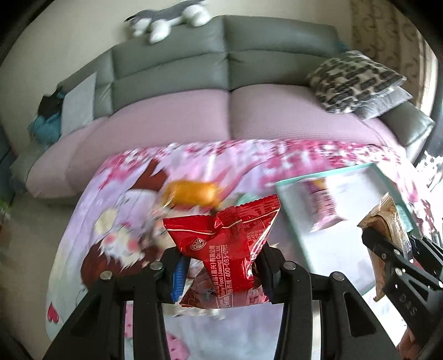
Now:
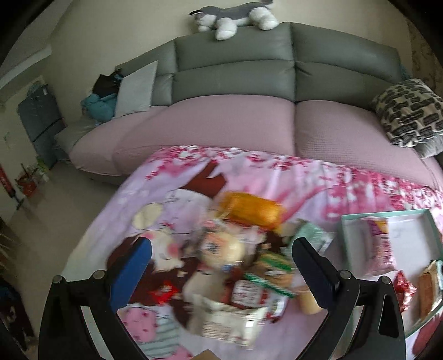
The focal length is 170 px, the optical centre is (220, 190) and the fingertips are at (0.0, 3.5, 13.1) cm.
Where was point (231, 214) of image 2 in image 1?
[175, 201]
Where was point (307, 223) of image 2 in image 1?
[244, 195]
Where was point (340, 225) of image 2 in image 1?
[276, 190]
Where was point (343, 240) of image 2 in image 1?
[282, 203]
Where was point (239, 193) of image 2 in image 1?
[179, 181]
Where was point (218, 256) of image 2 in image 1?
[168, 239]
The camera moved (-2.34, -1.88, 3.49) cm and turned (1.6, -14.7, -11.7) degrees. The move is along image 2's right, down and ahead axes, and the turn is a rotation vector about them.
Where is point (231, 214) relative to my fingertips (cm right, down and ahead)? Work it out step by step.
Same point in image 1: (175, 201)
Lens distortion: too large to triangulate
Depth by eye ≈ 25.2 cm
Right of the camera = (x − centre x) × depth ÷ focal length = (231 − 220) × 25.2 ÷ 170 = 1.6 cm
Down from the camera = (y − centre y) × depth ÷ focal length = (214 − 190) × 25.2 ÷ 170 = 3.6 cm
Offset = (right, down, depth) − fingertips = (1.6, 3.6, 25.2) − (0.0, 3.5, 13.1) = (1.6, 0.1, 12.1) cm
Would the fingertips close on that exact spot? no
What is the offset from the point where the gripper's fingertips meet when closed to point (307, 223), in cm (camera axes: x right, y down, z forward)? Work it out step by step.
Same point in image 1: (244, 195)
Lens distortion: too large to triangulate
Depth by eye ≈ 22.6 cm
Right of the camera ≈ 12.8 cm
Down from the camera ≈ 4.9 cm
Offset = (right, down, depth) − fingertips = (12.8, 4.9, 22.6) − (0.0, 3.5, 13.1) = (12.8, 1.4, 9.5) cm
Would the fingertips close on that exact spot? no
